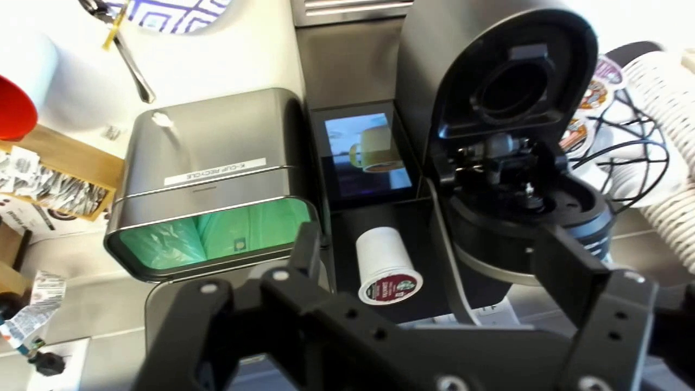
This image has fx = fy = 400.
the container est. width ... 4.1 centimeters
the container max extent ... 6.2 centimeters
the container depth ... 29.7 centimeters
